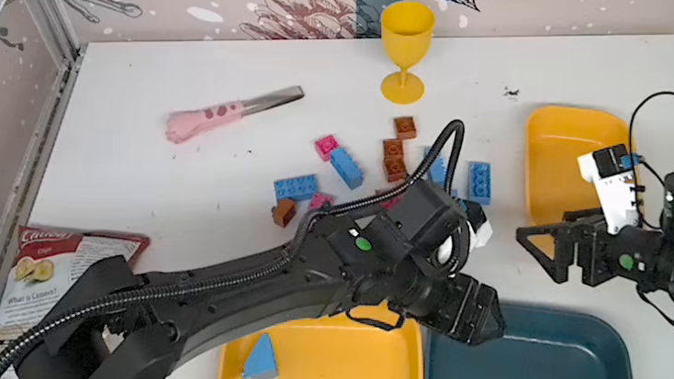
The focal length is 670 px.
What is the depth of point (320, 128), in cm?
110.2
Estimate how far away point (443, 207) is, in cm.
64.8
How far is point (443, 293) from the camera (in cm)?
71.4
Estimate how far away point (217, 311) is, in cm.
48.9
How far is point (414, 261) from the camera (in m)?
0.692
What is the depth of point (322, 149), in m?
1.071
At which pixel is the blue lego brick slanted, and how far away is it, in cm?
(261, 365), 84.4 cm
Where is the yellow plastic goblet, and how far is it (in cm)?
(404, 87), 118.1 cm
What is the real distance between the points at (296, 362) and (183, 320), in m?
0.434
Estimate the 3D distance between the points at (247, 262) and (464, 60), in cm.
76.7
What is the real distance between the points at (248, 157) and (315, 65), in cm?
24.8
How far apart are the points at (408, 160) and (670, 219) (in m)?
0.476
